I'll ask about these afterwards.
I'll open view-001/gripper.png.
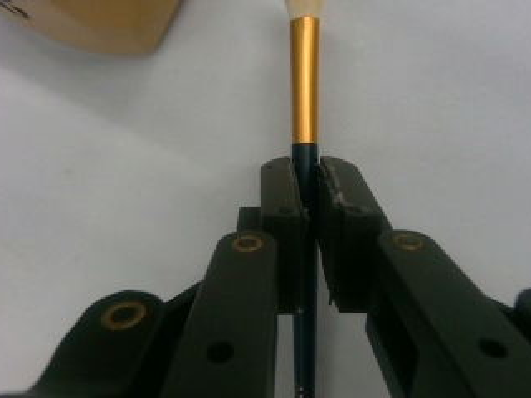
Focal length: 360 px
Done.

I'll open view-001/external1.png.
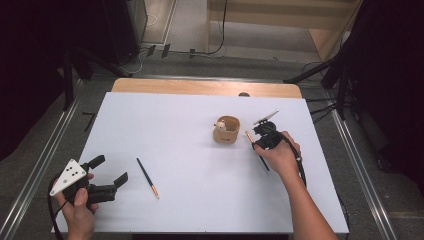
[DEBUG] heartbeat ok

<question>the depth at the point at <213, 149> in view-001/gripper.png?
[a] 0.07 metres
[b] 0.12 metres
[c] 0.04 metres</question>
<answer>[b]</answer>
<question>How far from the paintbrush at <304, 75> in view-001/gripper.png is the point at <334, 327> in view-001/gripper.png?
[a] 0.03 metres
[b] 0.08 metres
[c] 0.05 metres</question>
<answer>[b]</answer>
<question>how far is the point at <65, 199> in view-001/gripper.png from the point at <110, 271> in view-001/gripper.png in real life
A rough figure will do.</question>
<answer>0.03 metres</answer>
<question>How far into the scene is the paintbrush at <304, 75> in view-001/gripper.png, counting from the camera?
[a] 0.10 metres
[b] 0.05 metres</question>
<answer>[a]</answer>
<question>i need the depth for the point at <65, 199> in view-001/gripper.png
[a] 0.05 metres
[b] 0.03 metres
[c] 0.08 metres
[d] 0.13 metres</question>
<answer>[d]</answer>
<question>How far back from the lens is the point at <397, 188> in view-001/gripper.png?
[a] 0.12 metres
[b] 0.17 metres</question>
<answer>[a]</answer>
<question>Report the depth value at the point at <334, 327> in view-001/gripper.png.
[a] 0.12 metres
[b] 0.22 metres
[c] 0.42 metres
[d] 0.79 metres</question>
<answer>[a]</answer>
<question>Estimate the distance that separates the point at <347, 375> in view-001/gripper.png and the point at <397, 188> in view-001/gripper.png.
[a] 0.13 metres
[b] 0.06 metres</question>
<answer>[b]</answer>
